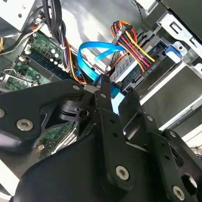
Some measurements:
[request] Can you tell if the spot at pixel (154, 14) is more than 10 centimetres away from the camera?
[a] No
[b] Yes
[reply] b
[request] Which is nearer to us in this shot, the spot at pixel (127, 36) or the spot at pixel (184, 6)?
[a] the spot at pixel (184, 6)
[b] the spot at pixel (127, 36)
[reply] a
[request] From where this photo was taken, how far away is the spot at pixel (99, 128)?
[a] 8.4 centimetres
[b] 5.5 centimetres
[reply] a
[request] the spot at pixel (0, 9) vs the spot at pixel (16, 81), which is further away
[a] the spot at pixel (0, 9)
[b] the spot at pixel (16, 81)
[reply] b
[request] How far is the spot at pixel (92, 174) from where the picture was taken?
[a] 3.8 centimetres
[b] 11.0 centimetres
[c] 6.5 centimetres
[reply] c
